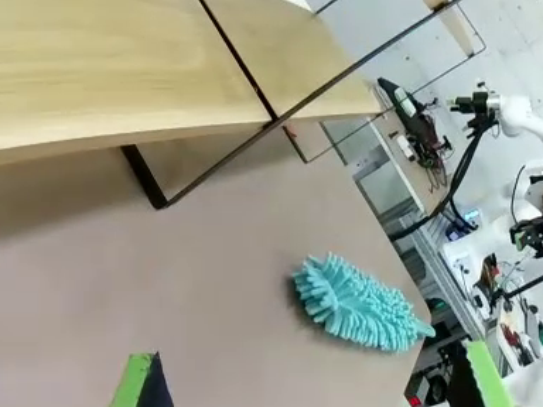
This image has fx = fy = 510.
(1) Let me know the depth of the spot at pixel 98,7. In centimeters, please.
Solution: 31.8
(2) Find the depth of the duster at 352,300. In centimeters, please.
Solution: 65.2
(3) Please tell me the depth of the spot at pixel 456,305 as seen from the camera. In centimeters, please.
Solution: 183.8
(4) distance from camera to the spot at pixel 241,337? In centimeters, please.
Solution: 51.6
(5) Camera distance of the spot at pixel 167,262? In centimeters, please.
Solution: 48.9
(6) Is the spot at pixel 304,314 less than 34 cm away from where the picture was taken? (yes/no)
Solution: No.
(7) closest to cam between the spot at pixel 191,99 and the spot at pixel 393,270?
Solution: spot at pixel 191,99
